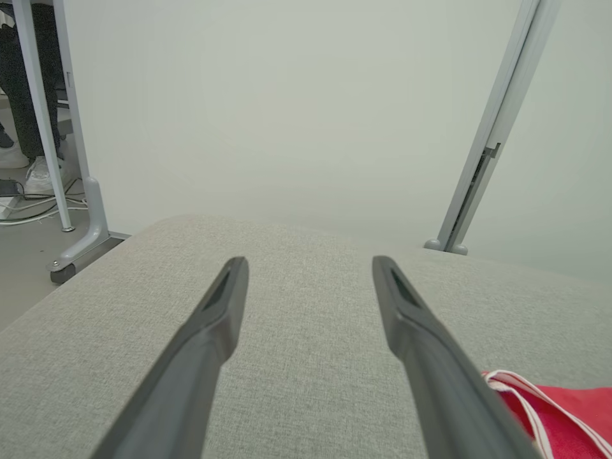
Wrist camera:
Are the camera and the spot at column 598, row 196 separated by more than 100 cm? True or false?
false

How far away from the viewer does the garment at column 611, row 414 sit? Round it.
21 cm

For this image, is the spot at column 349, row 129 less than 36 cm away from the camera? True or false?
false

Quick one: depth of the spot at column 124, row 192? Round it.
88 cm

